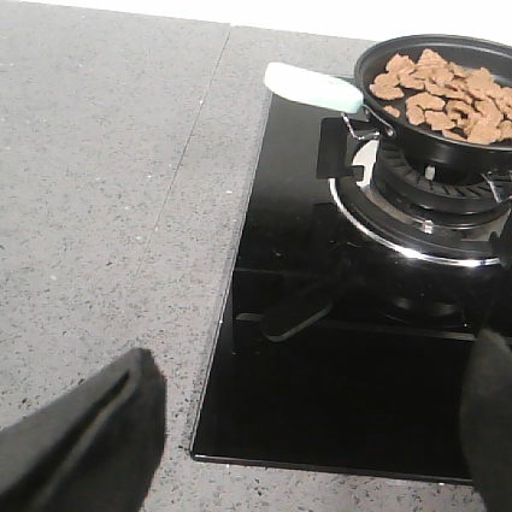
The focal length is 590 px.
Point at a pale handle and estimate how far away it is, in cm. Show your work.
Pixel: (307, 87)
Edges: (264, 75), (362, 101)
Apparent span = sqrt((362 - 264)^2 + (101 - 75)^2) = 101 px
Real span ≈ 6.2 cm
Distance from the camera = focal length * real span / apparent span = 590 * 6.2 / 101 = 36.2 cm
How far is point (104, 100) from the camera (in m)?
0.529
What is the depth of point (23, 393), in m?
0.315
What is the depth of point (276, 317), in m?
0.364
